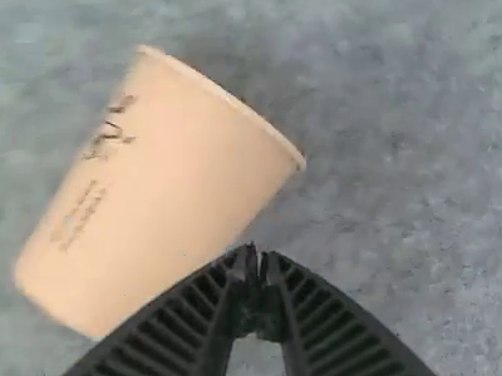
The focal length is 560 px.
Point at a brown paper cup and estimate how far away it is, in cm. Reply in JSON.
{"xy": [181, 166], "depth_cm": 18.7}
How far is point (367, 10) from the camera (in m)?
0.298
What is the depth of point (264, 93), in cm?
27.2
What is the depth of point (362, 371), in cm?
9.4
